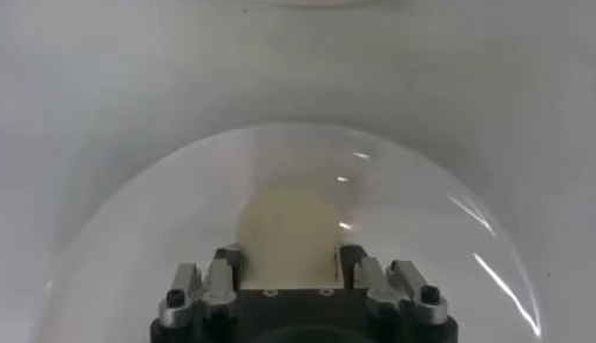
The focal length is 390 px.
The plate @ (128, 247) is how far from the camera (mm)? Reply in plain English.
It's 230 millimetres away.
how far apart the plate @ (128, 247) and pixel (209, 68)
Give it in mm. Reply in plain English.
Around 120 millimetres.
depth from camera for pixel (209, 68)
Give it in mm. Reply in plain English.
It's about 240 millimetres away.
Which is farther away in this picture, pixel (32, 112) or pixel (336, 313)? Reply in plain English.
It would be pixel (32, 112).
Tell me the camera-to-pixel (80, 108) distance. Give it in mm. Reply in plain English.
Roughly 232 millimetres from the viewpoint.
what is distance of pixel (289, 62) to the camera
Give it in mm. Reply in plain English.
Approximately 245 millimetres.
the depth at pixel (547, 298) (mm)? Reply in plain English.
Pixel (547, 298) sits about 260 millimetres away.
